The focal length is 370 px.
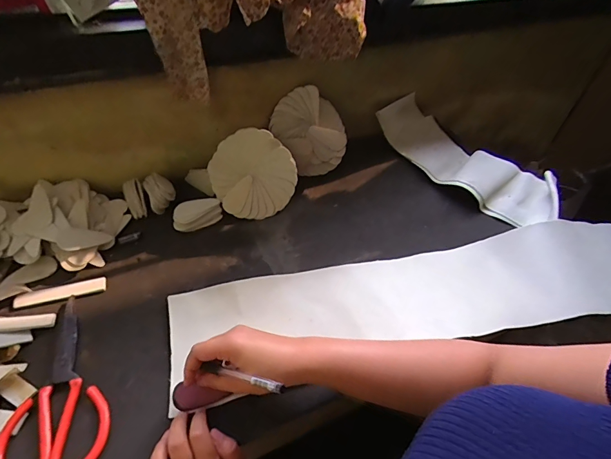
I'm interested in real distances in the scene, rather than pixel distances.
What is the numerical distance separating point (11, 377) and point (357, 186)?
0.546m

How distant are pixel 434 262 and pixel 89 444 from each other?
1.592ft

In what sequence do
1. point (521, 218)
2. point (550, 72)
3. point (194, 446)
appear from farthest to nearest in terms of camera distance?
point (550, 72)
point (521, 218)
point (194, 446)

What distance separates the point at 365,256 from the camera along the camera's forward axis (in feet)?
1.831

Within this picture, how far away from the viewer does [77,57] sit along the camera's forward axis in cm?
49.4

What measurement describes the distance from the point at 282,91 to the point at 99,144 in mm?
303

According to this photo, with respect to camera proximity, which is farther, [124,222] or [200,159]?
[200,159]

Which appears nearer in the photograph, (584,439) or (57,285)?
(584,439)

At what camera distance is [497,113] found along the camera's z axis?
936 millimetres

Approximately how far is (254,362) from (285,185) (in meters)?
0.292

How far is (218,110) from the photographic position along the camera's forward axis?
23.78 inches

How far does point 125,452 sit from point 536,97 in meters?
1.127

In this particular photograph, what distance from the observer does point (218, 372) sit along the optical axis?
14.69 inches

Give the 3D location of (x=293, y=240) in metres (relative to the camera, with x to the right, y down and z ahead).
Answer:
(-0.019, 0.017, 0.578)

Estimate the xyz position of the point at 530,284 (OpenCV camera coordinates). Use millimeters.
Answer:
(324, 79, 528)

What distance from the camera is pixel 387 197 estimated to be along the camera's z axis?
25.28 inches

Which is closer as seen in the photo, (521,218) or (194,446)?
(194,446)

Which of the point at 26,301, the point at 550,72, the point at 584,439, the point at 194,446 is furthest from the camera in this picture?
the point at 550,72

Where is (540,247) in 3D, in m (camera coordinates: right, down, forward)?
(0.358, 0.027, 0.557)

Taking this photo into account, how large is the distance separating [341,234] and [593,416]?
397 millimetres

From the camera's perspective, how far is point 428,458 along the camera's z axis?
0.859ft

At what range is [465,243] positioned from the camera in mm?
579

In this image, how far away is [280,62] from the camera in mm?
583
